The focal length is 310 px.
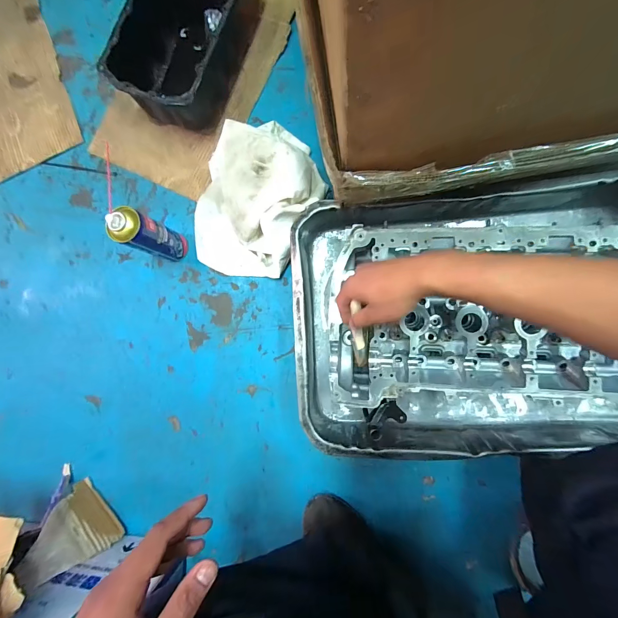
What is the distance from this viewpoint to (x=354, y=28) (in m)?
0.220

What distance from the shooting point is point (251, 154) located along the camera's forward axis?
0.603 metres

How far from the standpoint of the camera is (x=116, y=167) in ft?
2.315

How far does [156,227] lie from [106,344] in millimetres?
314

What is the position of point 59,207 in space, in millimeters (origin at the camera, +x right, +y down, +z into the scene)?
(-580, -235, 721)

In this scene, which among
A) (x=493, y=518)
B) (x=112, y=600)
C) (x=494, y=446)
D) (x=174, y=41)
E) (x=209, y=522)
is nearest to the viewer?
(x=112, y=600)

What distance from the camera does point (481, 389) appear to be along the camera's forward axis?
0.453 meters

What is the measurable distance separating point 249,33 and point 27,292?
0.776 metres

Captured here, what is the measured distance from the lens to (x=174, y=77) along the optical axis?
2.379 feet

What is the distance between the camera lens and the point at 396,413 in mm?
473

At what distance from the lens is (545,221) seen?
57.6cm

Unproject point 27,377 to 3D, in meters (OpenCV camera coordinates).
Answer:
(-0.664, 0.162, 0.734)

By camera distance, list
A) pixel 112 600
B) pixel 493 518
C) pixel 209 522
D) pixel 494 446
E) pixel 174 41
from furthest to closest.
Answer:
pixel 174 41 → pixel 493 518 → pixel 494 446 → pixel 209 522 → pixel 112 600

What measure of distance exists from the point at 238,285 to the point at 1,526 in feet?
1.767

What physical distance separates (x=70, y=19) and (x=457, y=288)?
1.061 m

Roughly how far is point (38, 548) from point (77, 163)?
0.794 meters

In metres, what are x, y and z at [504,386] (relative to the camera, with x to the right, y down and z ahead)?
(0.287, 0.115, 0.449)

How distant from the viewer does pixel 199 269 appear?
665mm

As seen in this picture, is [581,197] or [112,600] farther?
[581,197]

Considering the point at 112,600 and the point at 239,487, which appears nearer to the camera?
the point at 112,600

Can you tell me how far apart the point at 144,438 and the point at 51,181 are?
63.6cm

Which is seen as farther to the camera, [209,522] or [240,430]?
[240,430]

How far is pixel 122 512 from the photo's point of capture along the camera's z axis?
25.74 inches
